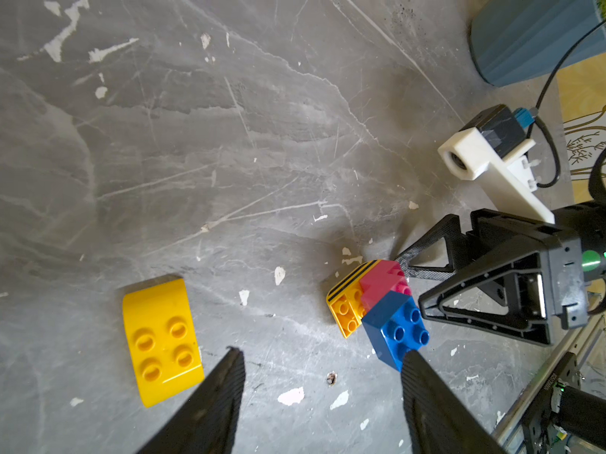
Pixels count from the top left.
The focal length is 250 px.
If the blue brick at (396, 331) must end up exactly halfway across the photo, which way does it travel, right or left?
Left
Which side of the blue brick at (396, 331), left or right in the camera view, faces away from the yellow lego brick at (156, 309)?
Right
